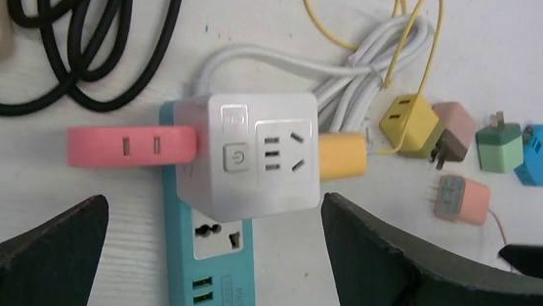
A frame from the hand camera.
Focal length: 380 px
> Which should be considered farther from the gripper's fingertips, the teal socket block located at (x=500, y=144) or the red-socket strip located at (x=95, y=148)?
the teal socket block
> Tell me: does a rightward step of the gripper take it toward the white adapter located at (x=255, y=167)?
yep
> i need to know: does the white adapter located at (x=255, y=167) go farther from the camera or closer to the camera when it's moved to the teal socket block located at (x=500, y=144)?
farther
